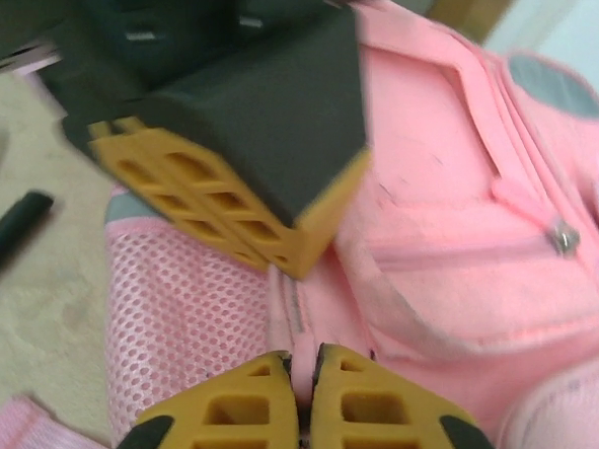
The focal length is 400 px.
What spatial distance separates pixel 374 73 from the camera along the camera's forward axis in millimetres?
186

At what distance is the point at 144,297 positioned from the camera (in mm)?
110

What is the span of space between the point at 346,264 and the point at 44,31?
0.091m

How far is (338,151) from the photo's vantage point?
0.305 feet

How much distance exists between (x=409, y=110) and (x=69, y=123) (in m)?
0.143

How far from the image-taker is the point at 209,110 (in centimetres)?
6.5

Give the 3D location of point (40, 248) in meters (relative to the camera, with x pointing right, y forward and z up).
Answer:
(-0.117, 0.180, -0.011)

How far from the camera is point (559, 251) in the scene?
0.160 m

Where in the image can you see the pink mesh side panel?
[184,315]

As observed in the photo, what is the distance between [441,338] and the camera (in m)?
0.117

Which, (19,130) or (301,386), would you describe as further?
(19,130)

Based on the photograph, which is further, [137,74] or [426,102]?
[426,102]

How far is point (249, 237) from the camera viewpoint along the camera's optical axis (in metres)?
0.100

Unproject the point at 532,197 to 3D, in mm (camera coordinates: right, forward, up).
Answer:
(104, 175, 12)

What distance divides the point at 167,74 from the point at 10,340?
0.144 metres

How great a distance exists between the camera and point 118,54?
0.061 metres

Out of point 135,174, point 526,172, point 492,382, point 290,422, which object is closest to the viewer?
point 290,422

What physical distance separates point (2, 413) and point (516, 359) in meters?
0.176
